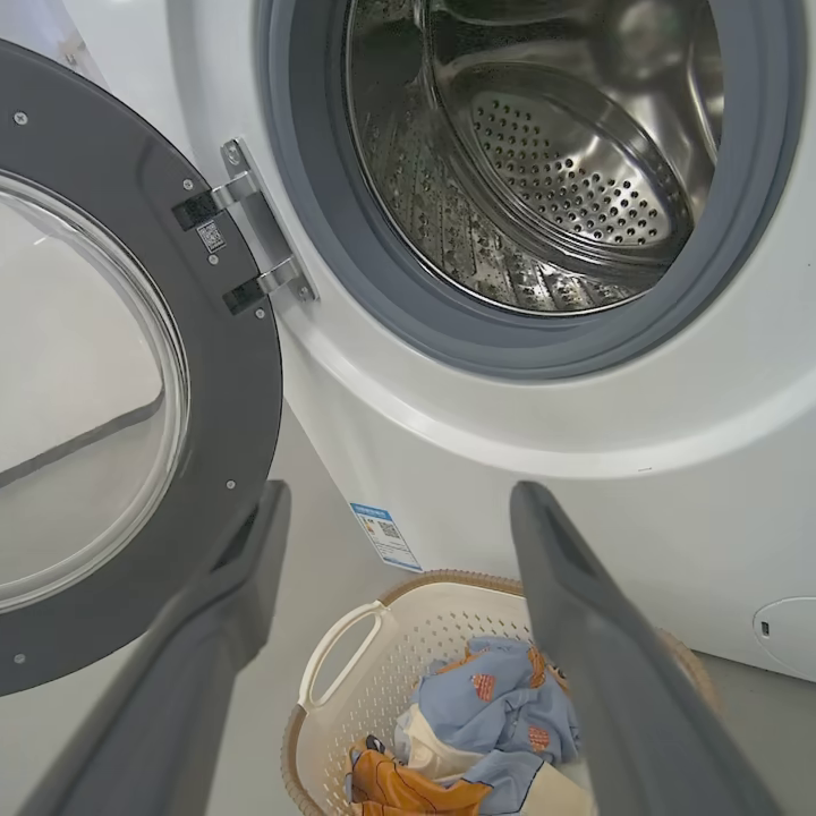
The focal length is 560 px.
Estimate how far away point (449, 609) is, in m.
0.507
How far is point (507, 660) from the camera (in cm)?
41.4
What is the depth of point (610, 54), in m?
0.528
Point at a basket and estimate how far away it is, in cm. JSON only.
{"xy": [445, 608], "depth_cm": 50.8}
